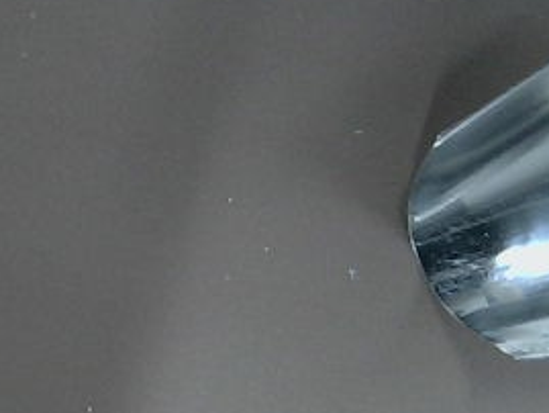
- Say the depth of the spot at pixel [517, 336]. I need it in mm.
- 283 mm or so.
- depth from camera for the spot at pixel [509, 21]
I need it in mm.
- 293 mm.
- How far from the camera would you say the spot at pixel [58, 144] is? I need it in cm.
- Close to 28.9 cm.
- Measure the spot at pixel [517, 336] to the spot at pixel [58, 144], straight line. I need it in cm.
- About 14.9 cm apart.
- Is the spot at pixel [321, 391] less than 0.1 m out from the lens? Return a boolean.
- False
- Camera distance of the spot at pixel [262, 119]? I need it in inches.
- It's about 11.4 in away.
